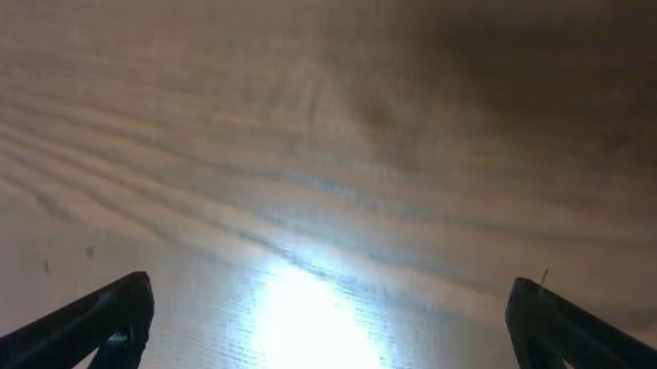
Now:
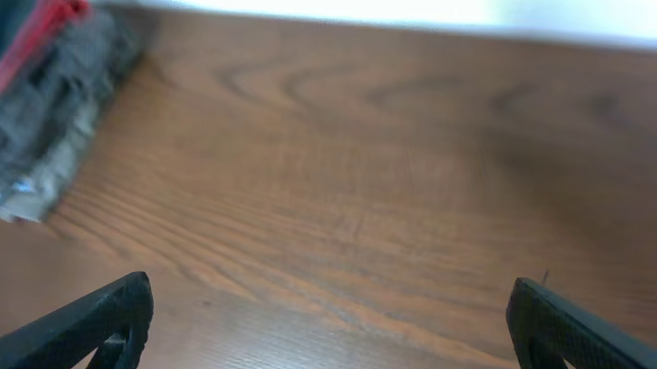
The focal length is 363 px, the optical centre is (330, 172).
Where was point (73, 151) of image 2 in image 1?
out of view
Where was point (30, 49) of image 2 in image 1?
out of view
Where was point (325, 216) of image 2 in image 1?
[251, 88]
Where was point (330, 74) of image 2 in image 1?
out of view
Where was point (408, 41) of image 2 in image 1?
out of view
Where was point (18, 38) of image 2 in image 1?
out of view
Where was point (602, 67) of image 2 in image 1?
out of view
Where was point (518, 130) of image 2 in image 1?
out of view
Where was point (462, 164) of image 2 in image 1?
out of view
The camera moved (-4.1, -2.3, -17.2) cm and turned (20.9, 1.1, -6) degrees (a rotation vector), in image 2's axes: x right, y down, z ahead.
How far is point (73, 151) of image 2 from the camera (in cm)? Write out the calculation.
Same point in image 1: out of view, so can't triangulate
Depth by eye ≈ 45.0 cm
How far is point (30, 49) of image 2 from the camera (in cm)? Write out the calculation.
Same point in image 1: out of view, so can't triangulate
Depth by eye ≈ 41.2 cm
